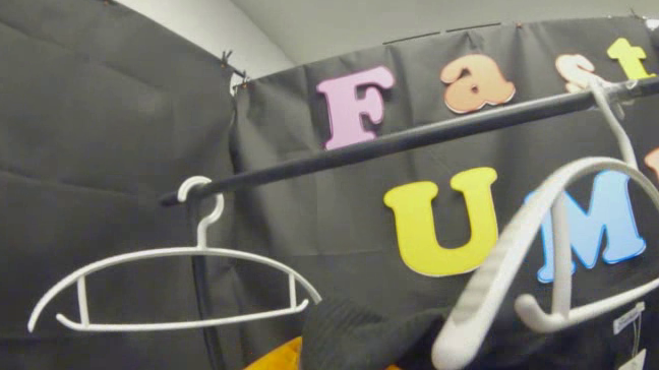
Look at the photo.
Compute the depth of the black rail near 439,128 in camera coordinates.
Roughly 26.1 cm from the viewpoint.

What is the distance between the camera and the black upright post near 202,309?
About 35.0 cm from the camera.

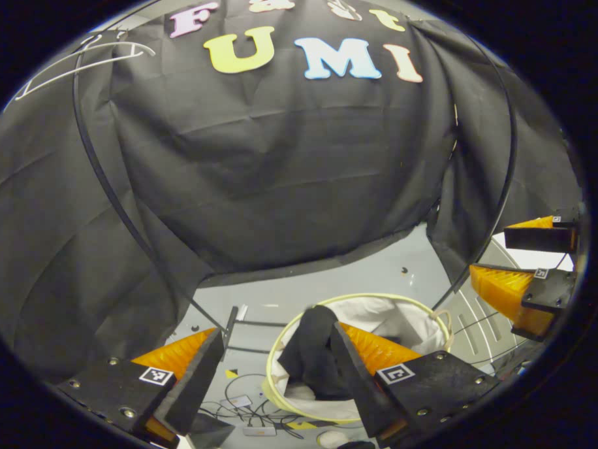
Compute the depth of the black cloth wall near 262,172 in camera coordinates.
Roughly 78.9 cm from the viewpoint.

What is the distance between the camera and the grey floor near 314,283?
About 111.1 cm from the camera.

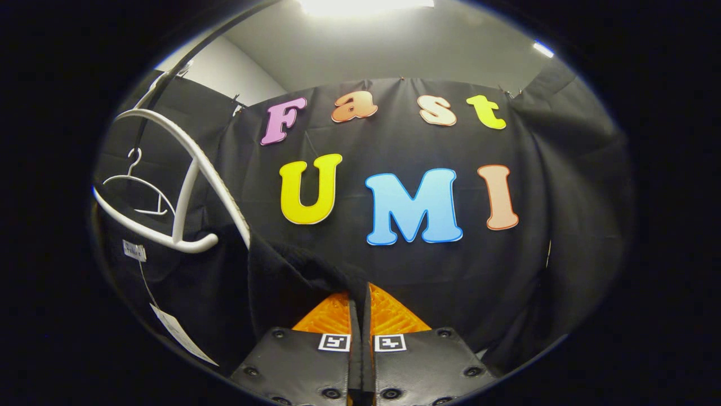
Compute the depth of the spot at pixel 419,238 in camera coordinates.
Roughly 58.9 cm from the viewpoint.

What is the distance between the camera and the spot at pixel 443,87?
About 70.6 cm from the camera.

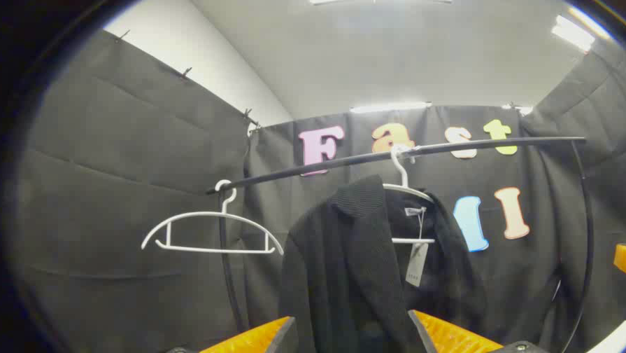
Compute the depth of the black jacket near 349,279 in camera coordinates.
Roughly 25.3 cm from the viewpoint.

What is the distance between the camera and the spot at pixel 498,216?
About 73.0 cm from the camera.

